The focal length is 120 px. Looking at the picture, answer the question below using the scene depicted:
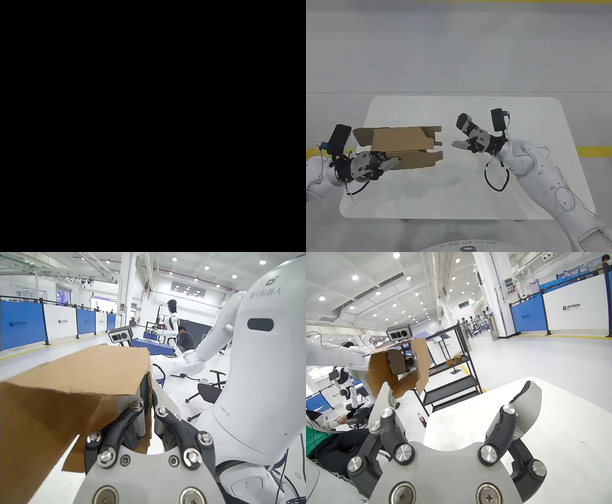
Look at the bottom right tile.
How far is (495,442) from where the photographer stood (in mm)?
65

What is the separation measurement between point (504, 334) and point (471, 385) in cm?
362.4

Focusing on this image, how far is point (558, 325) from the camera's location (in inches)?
115.03

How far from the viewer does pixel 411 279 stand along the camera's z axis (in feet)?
12.876

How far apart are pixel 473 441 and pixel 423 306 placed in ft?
21.489

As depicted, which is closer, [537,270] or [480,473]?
[480,473]

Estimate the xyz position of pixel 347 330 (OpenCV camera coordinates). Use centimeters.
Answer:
(-449.6, -190.4, 421.0)

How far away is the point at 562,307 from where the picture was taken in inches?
103.73

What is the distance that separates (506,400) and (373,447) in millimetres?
515

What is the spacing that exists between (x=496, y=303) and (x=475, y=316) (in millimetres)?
1749

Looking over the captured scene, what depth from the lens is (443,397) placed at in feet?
4.761

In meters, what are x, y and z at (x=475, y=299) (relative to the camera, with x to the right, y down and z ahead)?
(0.778, -3.796, 5.510)

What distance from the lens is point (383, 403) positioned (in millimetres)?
93

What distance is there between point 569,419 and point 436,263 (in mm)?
5095

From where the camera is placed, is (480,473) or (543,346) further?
(543,346)

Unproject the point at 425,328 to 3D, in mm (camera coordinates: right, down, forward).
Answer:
(-1698, -2378, 5486)

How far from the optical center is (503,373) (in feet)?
7.471

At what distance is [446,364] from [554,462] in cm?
127.9

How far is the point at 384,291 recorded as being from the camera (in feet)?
12.650

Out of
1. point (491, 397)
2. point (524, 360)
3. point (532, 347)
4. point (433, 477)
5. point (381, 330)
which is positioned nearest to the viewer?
point (433, 477)

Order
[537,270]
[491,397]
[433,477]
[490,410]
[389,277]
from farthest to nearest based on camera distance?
[537,270], [389,277], [491,397], [490,410], [433,477]

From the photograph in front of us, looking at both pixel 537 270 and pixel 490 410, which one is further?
pixel 537 270

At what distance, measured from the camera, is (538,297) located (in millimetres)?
3013
